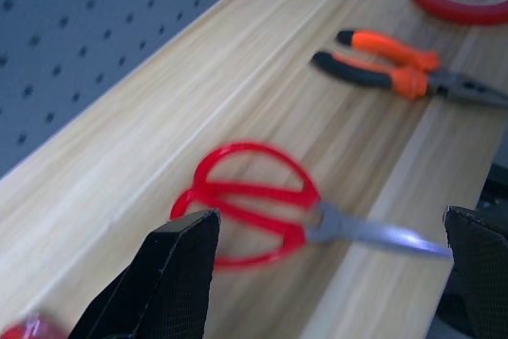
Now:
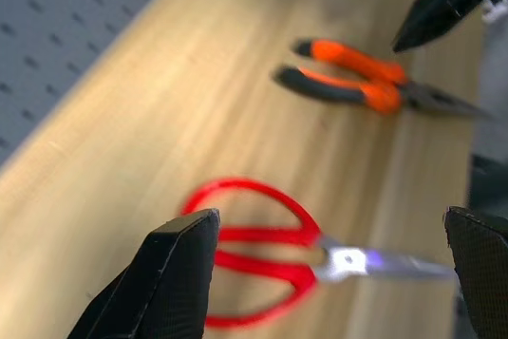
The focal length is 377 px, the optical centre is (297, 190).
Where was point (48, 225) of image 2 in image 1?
[96, 166]
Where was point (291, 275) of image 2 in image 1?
[285, 232]
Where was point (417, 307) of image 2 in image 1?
[405, 280]
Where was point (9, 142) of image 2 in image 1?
[83, 100]
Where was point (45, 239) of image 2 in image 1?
[91, 176]
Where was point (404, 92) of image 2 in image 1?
[434, 80]
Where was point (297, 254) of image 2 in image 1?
[296, 215]
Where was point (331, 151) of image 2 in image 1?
[351, 128]
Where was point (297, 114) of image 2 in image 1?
[326, 94]
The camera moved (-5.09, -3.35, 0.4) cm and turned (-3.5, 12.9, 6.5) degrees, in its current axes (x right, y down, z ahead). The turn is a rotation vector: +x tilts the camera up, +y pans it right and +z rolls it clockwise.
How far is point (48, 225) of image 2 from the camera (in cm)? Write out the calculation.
Same point in image 1: (96, 166)
Lens distortion: small
Corrected for the turn = (96, 166) rotated by (3.5, -12.9, -6.5) degrees = (-35, 169)
Parallax in x = -35 - 48 = -83 px
Pixels from centre = -35 - 297 = -332 px
Depth = (focal length · move right - pixels from centre · move ahead) / parallax = (377 · (-5.09) - (-332) · 0.4) / (-83) = (-1918.93 - (-132.8)) / (-83) = -1786.13 / (-83) = 21.5 cm
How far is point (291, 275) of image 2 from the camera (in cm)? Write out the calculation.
Same point in image 1: (285, 232)
Lens distortion: small
Corrected for the turn = (285, 232) rotated by (3.5, -12.9, -6.5) degrees = (202, 216)
Parallax in x = 202 - 291 = -89 px
Pixels from centre = 202 - 297 = -95 px
Depth = (focal length · move right - pixels from centre · move ahead) / parallax = (377 · (-5.09) - (-95) · 0.4) / (-89) = (-1918.93 - (-38)) / (-89) = -1880.93 / (-89) = 21.1 cm
